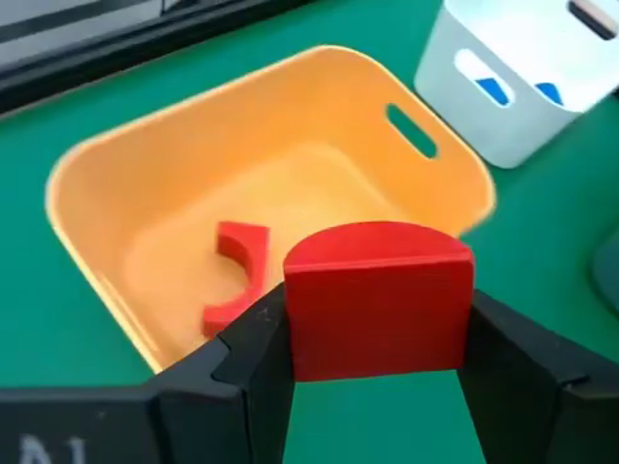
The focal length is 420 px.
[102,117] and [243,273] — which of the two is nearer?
[243,273]

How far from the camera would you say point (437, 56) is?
13.21 inches

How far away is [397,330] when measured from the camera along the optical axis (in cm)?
8.7

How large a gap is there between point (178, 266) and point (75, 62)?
0.167 metres

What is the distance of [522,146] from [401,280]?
294 millimetres

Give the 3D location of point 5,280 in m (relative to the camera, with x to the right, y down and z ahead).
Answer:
(-0.167, 0.027, 0.236)

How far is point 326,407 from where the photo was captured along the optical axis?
23.4cm

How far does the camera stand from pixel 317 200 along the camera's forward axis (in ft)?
0.973

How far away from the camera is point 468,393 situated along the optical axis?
0.289 ft

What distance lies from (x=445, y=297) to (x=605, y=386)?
0.033 m

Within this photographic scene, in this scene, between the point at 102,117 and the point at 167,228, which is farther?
the point at 102,117

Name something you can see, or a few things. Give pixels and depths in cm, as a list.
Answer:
- red block [378, 303]: 8.5 cm

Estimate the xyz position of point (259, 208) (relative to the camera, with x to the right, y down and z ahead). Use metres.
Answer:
(-0.033, -0.016, 0.283)

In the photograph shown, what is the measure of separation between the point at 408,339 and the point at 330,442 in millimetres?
166

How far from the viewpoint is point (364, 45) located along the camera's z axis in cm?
39.4

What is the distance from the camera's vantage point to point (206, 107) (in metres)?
0.228

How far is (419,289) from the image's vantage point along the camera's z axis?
0.084 metres

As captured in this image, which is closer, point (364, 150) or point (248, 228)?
point (248, 228)
